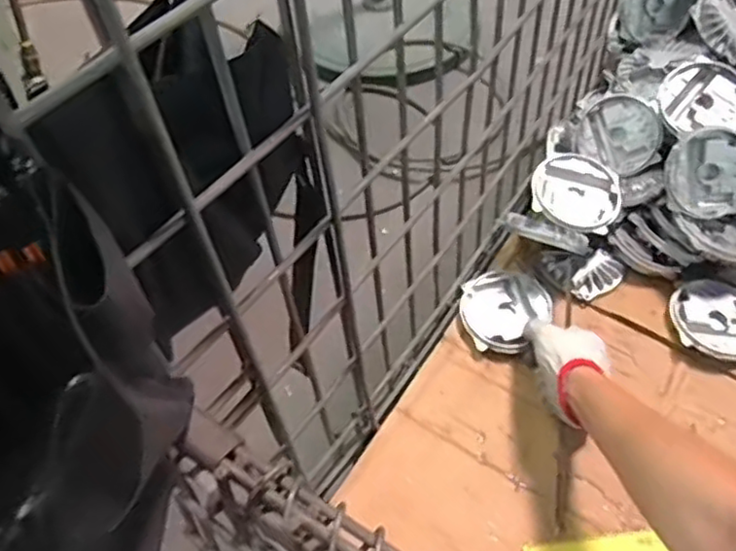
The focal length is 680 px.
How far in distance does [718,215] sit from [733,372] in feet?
0.611

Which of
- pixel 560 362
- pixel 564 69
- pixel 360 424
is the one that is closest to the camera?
pixel 560 362

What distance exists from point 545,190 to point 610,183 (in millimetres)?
82

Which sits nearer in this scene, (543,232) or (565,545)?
(565,545)

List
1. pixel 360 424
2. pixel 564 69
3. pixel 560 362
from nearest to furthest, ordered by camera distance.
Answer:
pixel 560 362 → pixel 360 424 → pixel 564 69

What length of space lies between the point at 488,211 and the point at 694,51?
359mm

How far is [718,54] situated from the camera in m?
0.862

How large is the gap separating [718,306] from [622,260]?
12.1cm

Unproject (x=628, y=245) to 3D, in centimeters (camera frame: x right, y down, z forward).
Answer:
(32.5, -3.7, 82.5)

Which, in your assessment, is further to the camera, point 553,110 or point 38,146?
point 553,110

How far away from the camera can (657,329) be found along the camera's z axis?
788 mm

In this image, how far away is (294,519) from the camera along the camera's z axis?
1.169ft

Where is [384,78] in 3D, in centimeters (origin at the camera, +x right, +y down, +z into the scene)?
(3.4, -40.6, 136.8)

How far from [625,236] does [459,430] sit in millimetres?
319

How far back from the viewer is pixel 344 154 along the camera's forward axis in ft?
3.890

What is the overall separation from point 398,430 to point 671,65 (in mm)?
584

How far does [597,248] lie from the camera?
833 mm

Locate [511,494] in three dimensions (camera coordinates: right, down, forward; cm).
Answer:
(14.8, 22.3, 70.1)

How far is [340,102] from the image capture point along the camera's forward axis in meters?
1.209

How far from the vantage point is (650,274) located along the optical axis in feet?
2.684

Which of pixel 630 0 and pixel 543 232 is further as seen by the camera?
pixel 630 0

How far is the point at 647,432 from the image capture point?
0.533 meters

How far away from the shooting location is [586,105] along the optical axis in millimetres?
936
